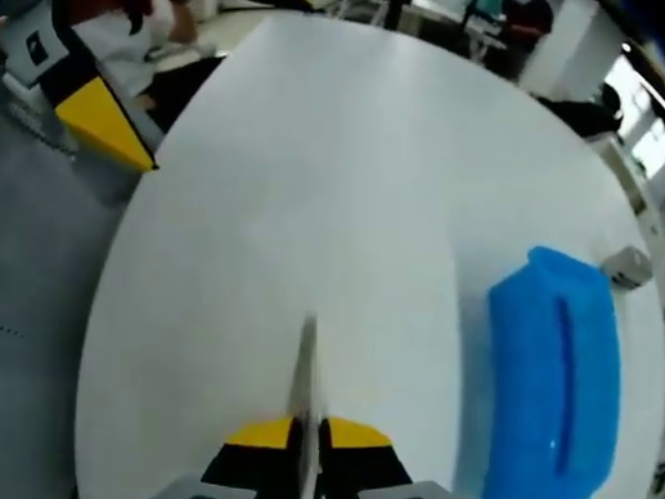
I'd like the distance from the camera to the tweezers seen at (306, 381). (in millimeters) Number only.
125
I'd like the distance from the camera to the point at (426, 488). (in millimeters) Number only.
47
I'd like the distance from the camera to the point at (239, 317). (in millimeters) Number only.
134
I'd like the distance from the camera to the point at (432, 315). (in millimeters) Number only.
154
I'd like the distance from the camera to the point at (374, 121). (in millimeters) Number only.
235
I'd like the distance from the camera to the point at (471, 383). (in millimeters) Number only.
138
